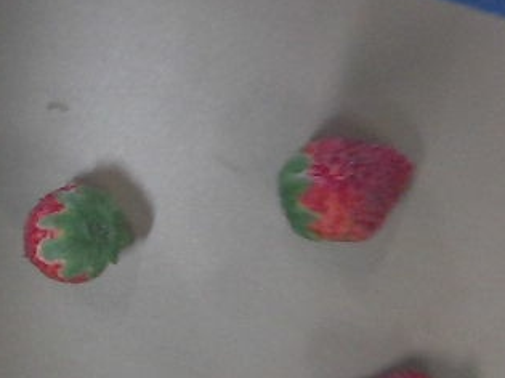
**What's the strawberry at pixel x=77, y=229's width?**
0.030 m

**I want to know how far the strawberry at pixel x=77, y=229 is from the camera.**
0.226 m

